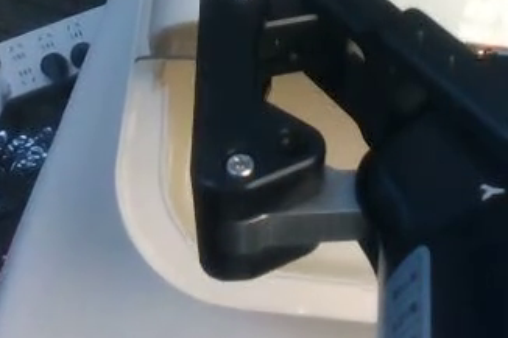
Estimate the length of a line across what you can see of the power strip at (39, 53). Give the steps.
True span: about 9.3 cm
Edge pixels: (31, 31), (51, 86)
Apparent span = sqrt((51 - 31)^2 + (86 - 31)^2) = 59 px
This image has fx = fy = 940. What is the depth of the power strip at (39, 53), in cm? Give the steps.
Distance = focal length * true span / apparent span = 940 * 9.3 / 59 = 148.2 cm
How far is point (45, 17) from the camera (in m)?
1.46
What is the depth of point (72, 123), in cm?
62.8
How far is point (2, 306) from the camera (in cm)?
60.5
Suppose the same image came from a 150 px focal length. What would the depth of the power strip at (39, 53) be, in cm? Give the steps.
Distance = focal length * true span / apparent span = 150 * 9.3 / 59 = 23.6 cm
